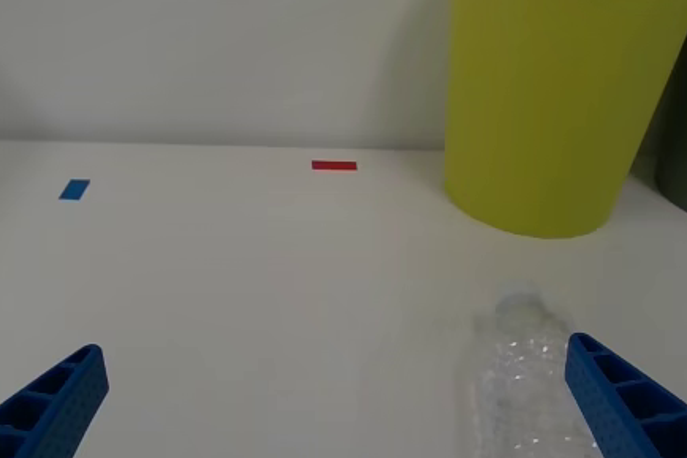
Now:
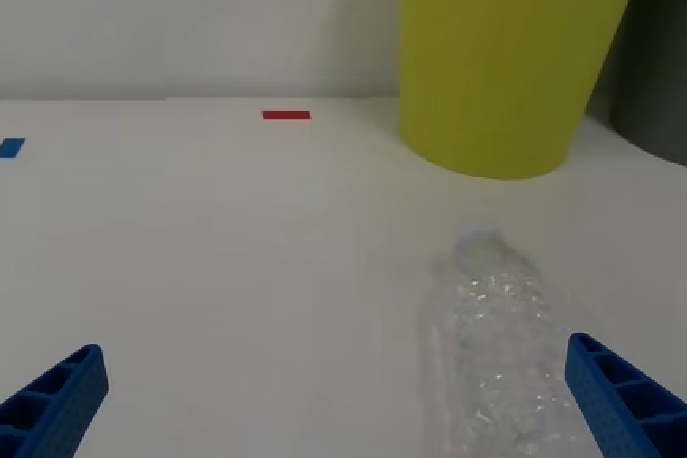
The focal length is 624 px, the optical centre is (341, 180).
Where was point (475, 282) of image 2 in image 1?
[514, 344]
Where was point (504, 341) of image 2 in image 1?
[540, 403]
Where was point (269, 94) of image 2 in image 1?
[319, 145]
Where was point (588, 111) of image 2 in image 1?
[632, 174]
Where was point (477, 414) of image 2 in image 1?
out of view
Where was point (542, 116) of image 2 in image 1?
[585, 179]
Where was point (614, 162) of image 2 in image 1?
[659, 225]
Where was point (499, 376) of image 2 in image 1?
[535, 440]
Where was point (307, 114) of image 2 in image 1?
[354, 166]
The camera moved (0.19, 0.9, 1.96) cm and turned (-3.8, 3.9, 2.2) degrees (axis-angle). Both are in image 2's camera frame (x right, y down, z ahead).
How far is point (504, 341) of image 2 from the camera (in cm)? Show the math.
In image 1: (540, 403)
Lens distortion: small
Without the rotation = (540, 403) rotated by (3.8, -3.9, -2.2) degrees = (498, 347)
Disparity in x = 498 - 504 = -6 px, too small to triangulate
Depth by eye: about 36.1 cm
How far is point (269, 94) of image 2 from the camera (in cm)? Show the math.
In image 1: (319, 145)
Lens distortion: small
Without the rotation = (319, 145) rotated by (3.8, -3.9, -2.2) degrees = (274, 105)
Disparity in y = 105 - 94 = 11 px
Pixels from centre = 105 - 180 = -75 px
Depth = (focal length * move down - pixels from centre * move ahead) / disparity = (624 * 0.9 - (-75) * 1.96) / 11 = (561.6 - (-147)) / 11 = 708.6 / 11 = 64.4 cm
